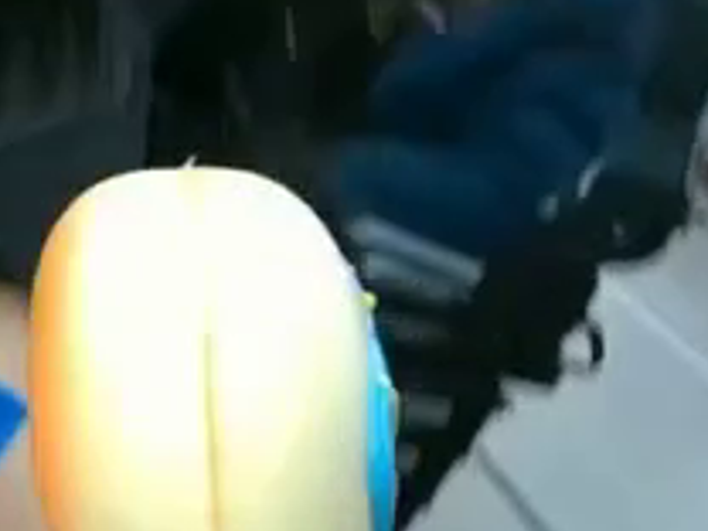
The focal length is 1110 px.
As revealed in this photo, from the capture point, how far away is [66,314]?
3.54 inches

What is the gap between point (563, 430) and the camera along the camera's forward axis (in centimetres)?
304.8

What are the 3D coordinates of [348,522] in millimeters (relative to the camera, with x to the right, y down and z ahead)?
(-1, 20, 85)

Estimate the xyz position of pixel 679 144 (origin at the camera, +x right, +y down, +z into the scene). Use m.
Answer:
(0.181, -0.067, 0.712)

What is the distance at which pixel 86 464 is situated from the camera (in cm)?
8.3

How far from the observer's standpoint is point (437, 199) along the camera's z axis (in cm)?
73.6

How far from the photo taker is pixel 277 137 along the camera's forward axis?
23.7 cm

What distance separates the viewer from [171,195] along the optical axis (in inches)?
3.81

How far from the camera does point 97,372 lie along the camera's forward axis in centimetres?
8.5

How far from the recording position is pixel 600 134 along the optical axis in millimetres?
714

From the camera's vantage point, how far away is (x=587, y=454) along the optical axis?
9.823 ft

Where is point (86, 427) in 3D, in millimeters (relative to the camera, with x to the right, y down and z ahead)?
(-21, 12, 84)

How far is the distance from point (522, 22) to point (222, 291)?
0.659 m
